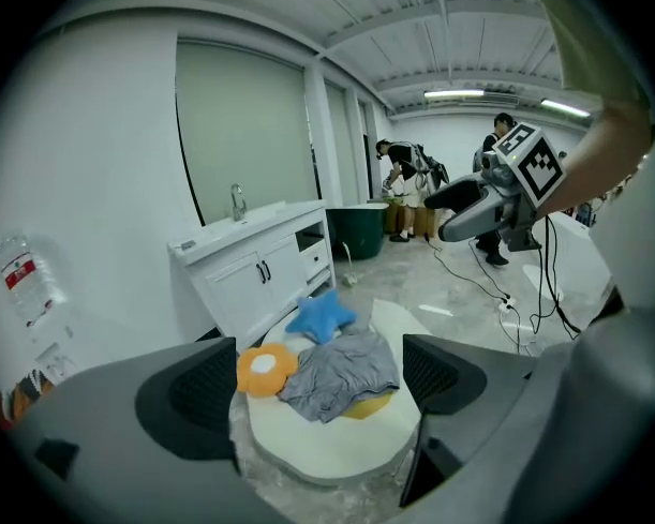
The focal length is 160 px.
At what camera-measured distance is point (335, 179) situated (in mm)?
1936

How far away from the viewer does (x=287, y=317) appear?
95.0 centimetres

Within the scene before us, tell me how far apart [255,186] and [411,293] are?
1.591 meters

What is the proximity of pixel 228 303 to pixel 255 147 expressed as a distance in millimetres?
1286

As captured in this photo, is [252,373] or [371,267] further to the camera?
[371,267]

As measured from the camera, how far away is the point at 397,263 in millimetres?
1678

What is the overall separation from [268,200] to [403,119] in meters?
4.483

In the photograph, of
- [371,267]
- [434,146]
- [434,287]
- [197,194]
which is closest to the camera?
[197,194]

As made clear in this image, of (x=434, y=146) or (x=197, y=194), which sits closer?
(x=197, y=194)

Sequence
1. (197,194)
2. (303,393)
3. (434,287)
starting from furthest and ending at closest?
(434,287)
(197,194)
(303,393)

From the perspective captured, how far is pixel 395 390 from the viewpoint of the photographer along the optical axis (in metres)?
0.472

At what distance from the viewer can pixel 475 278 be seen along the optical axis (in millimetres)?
1181

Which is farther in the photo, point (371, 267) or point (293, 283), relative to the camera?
point (371, 267)

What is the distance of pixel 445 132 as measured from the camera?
9.320 ft

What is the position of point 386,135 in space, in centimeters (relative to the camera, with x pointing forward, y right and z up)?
(308.3, 138.4, 298.3)

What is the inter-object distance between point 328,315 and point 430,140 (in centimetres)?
491.9

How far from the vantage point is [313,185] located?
1.842 metres

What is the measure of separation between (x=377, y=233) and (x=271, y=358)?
148.1cm

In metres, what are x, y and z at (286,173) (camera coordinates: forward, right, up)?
(1.486, -0.415, 0.902)

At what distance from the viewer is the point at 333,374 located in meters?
0.559

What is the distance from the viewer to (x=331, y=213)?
1.435 metres

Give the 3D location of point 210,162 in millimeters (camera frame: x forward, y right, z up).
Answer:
(905, -847, 718)

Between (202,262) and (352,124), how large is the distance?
2865 millimetres
